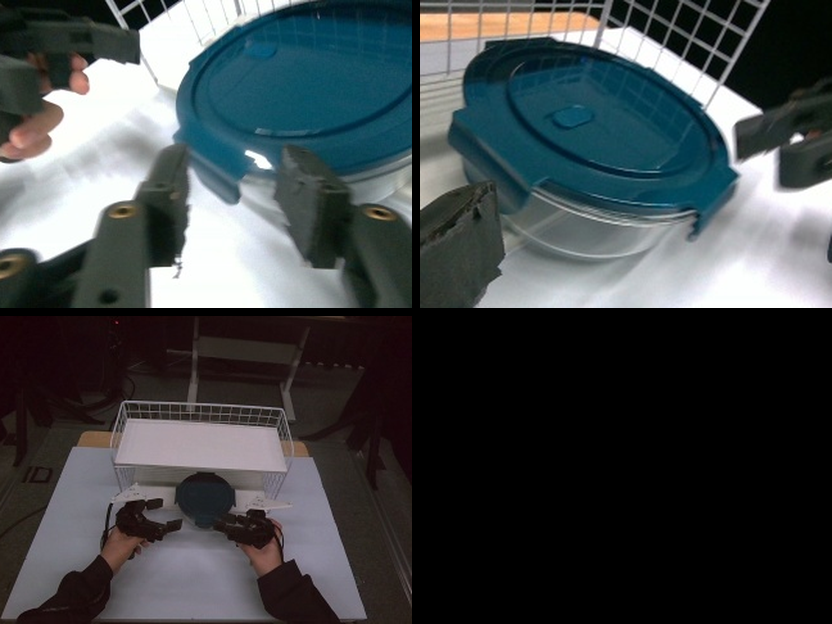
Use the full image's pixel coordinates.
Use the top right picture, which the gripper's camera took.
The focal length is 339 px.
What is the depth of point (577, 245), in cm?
20.8
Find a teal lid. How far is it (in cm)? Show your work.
Location: (592, 125)
Opposite edges: (454, 116), (727, 147)
Span in the image = sqrt((727 - 454)^2 + (147 - 116)^2) = 275 px
True span ≈ 14.6 cm
Depth = focal length * true span / span in the image = 339 * 14.6 / 275 = 18.0 cm
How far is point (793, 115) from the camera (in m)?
0.208
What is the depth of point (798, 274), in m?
0.269
